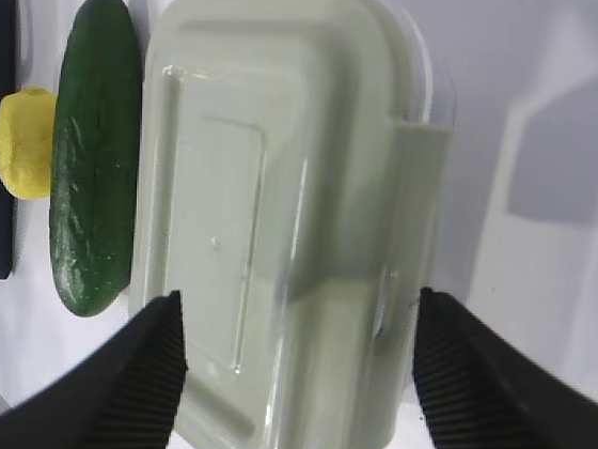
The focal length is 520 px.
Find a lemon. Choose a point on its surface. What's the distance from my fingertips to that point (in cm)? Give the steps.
Where the fingertips would meet: at (296, 326), depth ≈ 12.1 cm
Lemon: at (25, 124), depth ≈ 31.1 cm
Ahead = object depth - fingertip depth = 31.1 - 12.1 = 19.0 cm
Right of the fingertips ≈ -16.1 cm
Down from the fingertips ≈ -8.0 cm
Distance = √(ahead² + right² + down²) = √(19.0² + (-16.1)² + (-8.0)²) = 26.2 cm
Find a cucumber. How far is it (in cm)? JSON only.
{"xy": [96, 145], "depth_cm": 26.4}
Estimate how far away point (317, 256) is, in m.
0.13
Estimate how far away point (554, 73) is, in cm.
14.0
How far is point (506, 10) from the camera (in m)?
0.15
